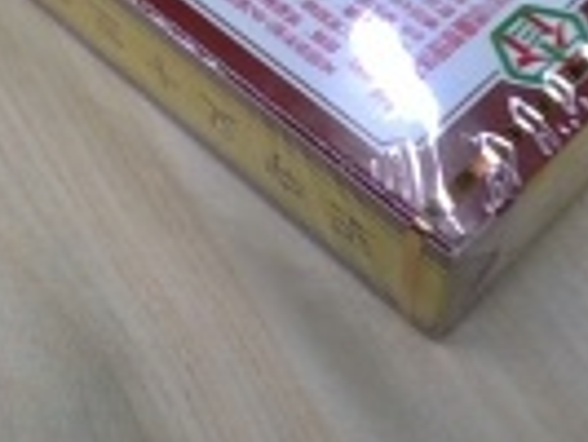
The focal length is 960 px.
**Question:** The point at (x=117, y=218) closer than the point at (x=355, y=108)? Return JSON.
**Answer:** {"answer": false}

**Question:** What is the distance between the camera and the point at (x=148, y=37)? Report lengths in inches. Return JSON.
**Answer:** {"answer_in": 4.9}

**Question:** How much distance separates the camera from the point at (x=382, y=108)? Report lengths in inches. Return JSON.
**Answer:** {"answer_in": 4.4}

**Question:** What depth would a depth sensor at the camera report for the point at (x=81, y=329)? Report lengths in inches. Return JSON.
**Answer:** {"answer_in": 4.9}

